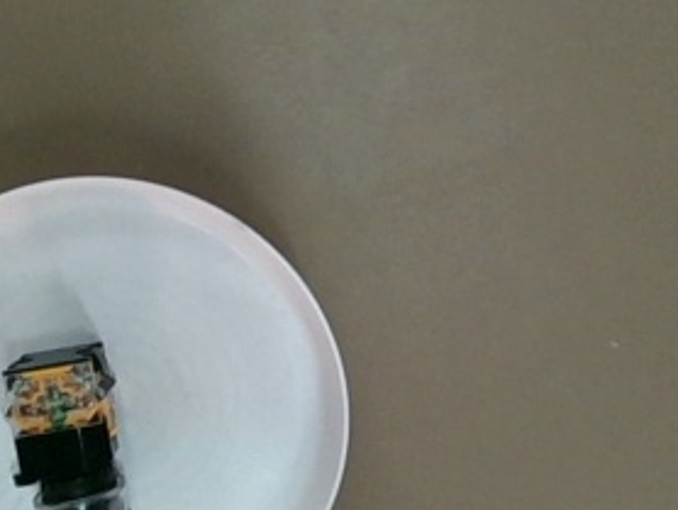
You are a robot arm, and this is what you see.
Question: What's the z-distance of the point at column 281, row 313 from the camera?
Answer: 35.6 centimetres.

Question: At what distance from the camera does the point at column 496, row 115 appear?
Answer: 35.9 centimetres.

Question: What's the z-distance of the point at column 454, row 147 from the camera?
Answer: 36.0 centimetres.

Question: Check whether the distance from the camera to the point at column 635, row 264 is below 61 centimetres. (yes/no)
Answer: Yes.

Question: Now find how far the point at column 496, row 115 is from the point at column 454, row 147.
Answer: 2.0 centimetres.

